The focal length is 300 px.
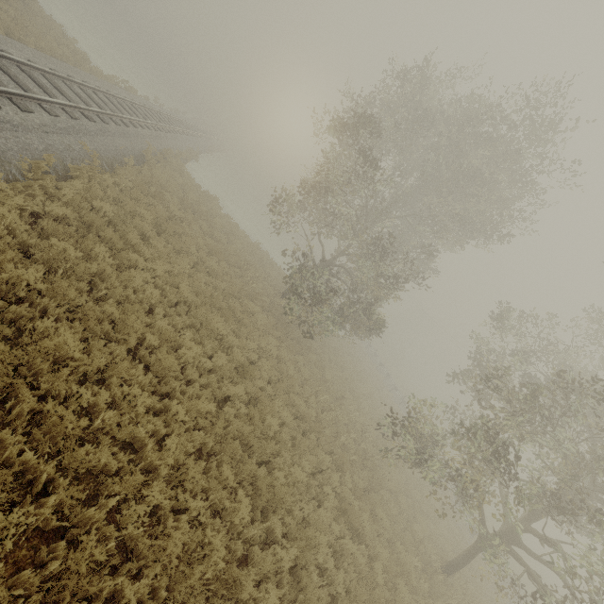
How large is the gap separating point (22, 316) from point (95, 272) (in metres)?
2.22

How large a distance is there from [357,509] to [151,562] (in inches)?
292

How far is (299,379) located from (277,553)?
24.8ft

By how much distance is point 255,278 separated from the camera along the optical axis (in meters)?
18.0

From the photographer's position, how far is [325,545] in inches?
294

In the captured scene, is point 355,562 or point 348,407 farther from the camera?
point 348,407

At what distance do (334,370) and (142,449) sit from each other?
1608cm

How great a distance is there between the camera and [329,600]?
696 cm

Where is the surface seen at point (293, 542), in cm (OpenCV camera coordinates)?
(-21, 555, 698)

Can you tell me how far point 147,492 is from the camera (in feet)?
17.1

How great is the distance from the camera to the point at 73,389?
16.9 ft

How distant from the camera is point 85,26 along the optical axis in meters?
31.0

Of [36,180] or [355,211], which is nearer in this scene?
[36,180]

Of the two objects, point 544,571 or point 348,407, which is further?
point 544,571

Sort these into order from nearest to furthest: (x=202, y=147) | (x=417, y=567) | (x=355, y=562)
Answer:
1. (x=355, y=562)
2. (x=417, y=567)
3. (x=202, y=147)

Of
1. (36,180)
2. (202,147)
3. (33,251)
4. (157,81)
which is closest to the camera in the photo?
(33,251)

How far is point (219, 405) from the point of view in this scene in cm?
855

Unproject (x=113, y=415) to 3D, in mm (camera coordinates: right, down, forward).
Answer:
(-3363, 2031, 5395)

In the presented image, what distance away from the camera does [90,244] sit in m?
7.47

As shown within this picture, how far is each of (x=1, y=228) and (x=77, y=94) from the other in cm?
1111

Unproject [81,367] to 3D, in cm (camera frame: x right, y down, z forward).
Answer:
(-398, 118, 545)

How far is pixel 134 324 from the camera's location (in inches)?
275
